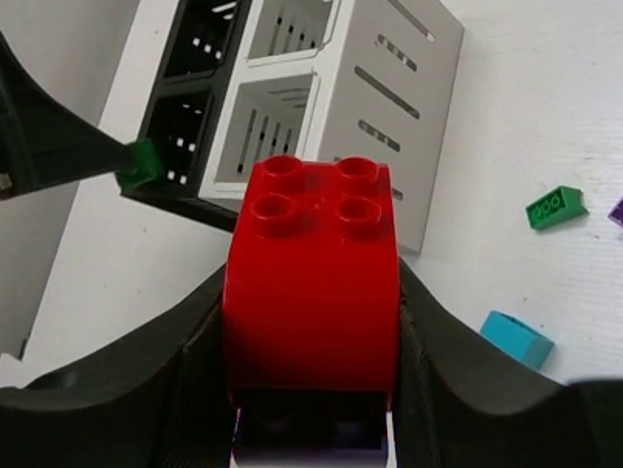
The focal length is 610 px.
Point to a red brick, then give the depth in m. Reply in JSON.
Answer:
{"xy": [310, 270], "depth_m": 0.112}

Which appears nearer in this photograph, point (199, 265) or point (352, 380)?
point (352, 380)

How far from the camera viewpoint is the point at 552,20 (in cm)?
42.2

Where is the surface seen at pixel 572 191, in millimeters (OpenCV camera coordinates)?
(163, -26, 369)

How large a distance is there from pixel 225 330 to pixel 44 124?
33.1 centimetres

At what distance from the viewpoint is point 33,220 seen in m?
0.92

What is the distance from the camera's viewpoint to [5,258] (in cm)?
89.7

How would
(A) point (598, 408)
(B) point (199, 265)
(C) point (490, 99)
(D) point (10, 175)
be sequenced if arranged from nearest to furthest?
(A) point (598, 408) < (D) point (10, 175) < (C) point (490, 99) < (B) point (199, 265)

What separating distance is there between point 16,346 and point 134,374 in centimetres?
95.5

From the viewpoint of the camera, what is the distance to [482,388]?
2.88 inches

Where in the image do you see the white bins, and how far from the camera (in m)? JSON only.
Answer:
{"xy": [375, 84], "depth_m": 0.399}

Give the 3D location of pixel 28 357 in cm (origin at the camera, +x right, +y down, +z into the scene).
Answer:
(-37.4, 16.2, 83.1)

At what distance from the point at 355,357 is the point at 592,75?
35.7 cm

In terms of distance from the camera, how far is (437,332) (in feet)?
0.32

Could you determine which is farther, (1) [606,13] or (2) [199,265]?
(2) [199,265]

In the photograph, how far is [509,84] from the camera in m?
0.43

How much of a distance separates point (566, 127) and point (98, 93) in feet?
2.53

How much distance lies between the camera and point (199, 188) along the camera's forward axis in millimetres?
436

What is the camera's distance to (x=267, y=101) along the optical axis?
446mm
